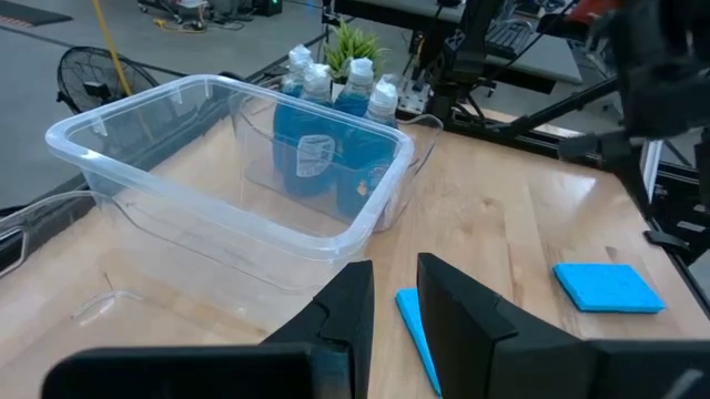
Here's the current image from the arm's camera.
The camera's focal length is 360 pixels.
[INFO] camera proximity point (569, 83) vs point (616, 52): Point (616, 52).
[INFO] distance camera to point (426, 318): 94 mm.
[INFO] lens-to-point (42, 277) distance: 334 mm.
[INFO] real distance point (569, 83) to point (616, 52): 708 mm.
[INFO] d(point (206, 85), point (412, 183)): 316 mm.
[INFO] depth to point (412, 183): 559 mm.
